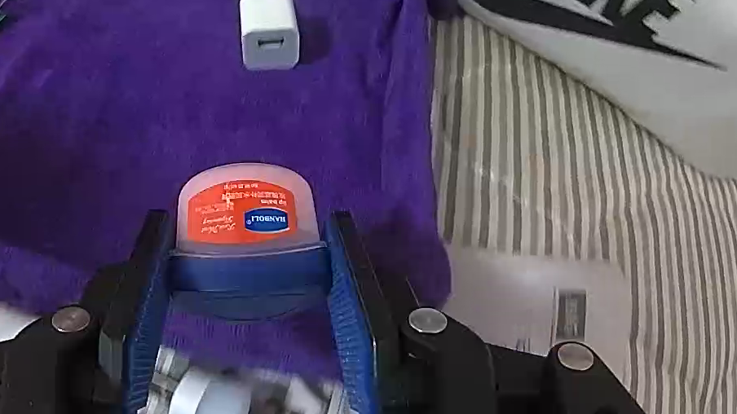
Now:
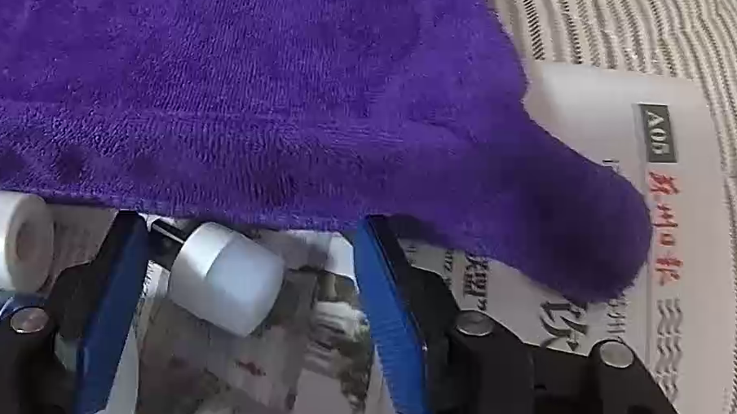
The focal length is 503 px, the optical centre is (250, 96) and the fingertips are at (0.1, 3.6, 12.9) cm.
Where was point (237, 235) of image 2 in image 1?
[219, 377]
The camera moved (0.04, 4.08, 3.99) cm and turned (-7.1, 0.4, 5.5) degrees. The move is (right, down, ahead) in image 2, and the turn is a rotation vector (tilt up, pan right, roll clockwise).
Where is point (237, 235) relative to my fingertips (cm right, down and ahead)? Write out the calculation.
Match in image 1: (219, 377)
Lens distortion: too large to triangulate
Depth ~ 11.7 cm
Right of the camera = (x - centre x) * depth / focal length = (237 - 250) * 11.7 / 503 = -0.3 cm
Down from the camera = (y - centre y) * depth / focal length = (235 - 96) * 11.7 / 503 = 3.2 cm
Offset = (right, down, depth) - fingertips = (-0.3, 3.2, 11.7) - (0.1, 3.6, 12.9) = (-0.4, -0.4, -1.2) cm
Would closing now pinch that exact spot? yes
